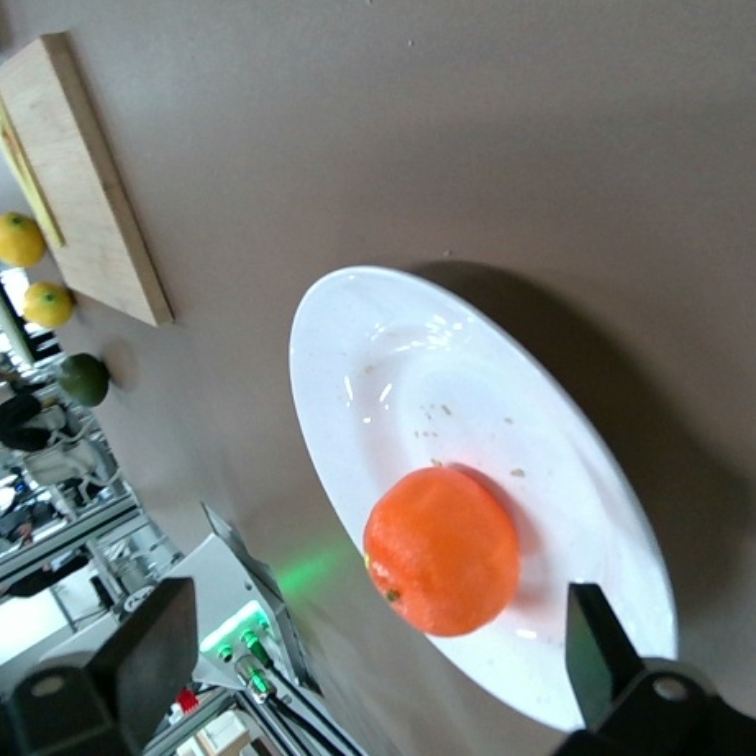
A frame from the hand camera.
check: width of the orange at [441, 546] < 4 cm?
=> No.
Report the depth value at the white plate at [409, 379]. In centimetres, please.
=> About 29.1 cm.
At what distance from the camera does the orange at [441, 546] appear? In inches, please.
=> Maybe 10.2 in.
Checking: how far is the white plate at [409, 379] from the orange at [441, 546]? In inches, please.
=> 3.0 in
